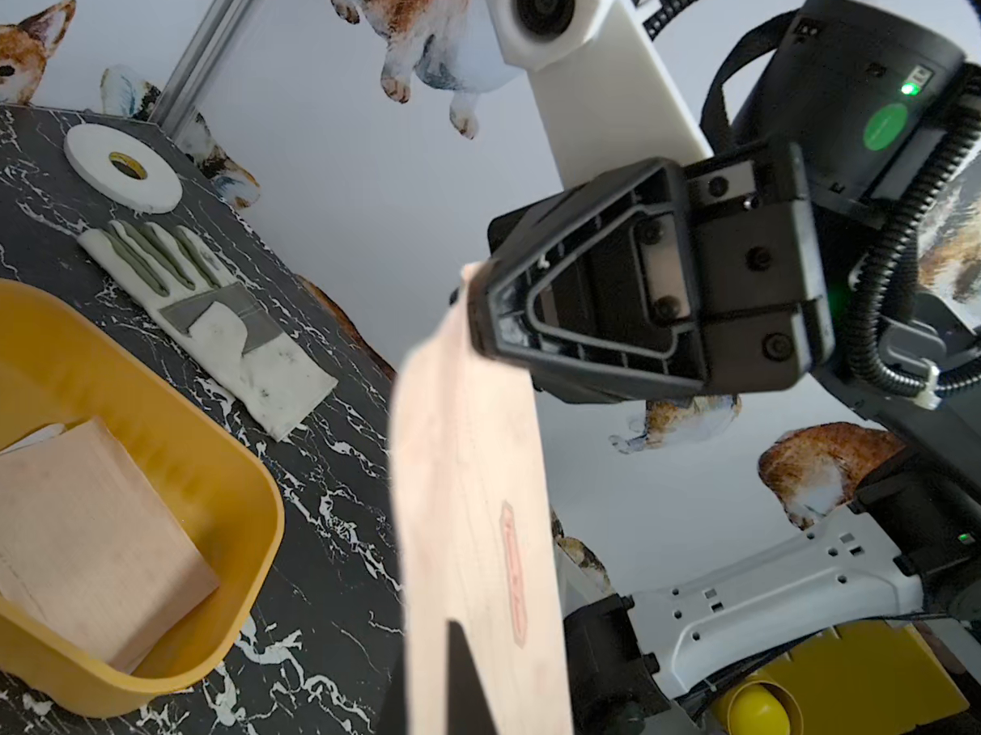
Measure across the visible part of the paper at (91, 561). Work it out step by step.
Physical size ≈ 13.3 cm
Edge pixels: (12, 451), (152, 645)
Apparent size = √((152 − 12)² + (645 − 451)²) = 239 px
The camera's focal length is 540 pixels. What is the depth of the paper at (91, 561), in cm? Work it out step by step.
Depth = focal length × physical size ÷ apparent size = 540 × 13.3 ÷ 239 = 30.1 cm
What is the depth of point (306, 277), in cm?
78.0
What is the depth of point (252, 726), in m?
0.335
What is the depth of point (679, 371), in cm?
15.3
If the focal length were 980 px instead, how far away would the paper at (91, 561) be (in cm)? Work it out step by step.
Depth = focal length × physical size ÷ apparent size = 980 × 13.3 ÷ 239 = 54.5 cm
